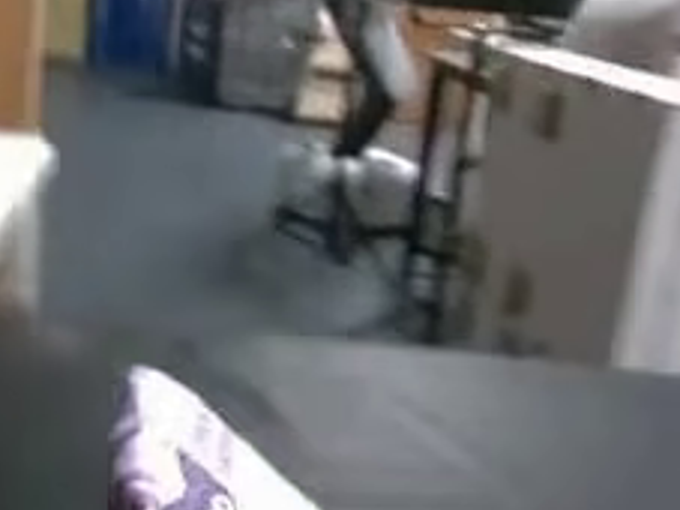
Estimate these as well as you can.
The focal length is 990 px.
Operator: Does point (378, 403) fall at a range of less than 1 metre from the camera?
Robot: yes
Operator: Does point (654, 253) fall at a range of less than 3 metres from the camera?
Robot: yes
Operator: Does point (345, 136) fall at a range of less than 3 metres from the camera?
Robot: no
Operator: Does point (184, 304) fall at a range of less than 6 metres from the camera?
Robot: yes
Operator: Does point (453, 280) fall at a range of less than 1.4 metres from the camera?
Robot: no
